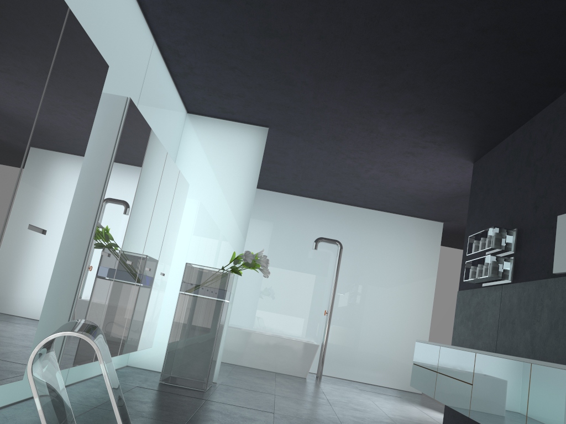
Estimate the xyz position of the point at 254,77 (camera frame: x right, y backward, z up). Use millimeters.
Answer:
(-344, -5914, 1760)

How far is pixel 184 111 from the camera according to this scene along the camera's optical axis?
287 inches

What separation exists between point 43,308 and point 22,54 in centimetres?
200

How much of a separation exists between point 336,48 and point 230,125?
278 centimetres

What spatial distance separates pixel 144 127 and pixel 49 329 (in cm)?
193

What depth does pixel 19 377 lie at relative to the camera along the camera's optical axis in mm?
3071

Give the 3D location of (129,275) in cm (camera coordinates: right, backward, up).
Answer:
(-153, -487, -52)

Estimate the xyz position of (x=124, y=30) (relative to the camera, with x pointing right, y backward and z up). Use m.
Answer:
(-1.50, -4.63, 1.82)

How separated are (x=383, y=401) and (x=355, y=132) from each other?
4.45m

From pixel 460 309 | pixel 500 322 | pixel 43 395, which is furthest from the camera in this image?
pixel 460 309

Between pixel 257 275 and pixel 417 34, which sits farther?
pixel 257 275

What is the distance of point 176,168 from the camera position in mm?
5898

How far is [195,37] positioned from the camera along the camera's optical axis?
17.3 ft

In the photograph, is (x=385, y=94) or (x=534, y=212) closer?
(x=534, y=212)

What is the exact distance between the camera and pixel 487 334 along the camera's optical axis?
18.7ft

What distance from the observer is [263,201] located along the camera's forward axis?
36.5 ft

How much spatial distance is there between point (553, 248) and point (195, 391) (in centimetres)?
419

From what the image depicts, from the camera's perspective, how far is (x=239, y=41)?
5.18 m

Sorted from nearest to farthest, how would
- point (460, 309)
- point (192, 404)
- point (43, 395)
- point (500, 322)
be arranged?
point (43, 395) → point (192, 404) → point (500, 322) → point (460, 309)

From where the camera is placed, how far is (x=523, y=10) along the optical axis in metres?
3.94

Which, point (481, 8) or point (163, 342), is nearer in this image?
point (481, 8)

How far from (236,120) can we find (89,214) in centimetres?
393

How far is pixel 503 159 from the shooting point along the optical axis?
6.23 m
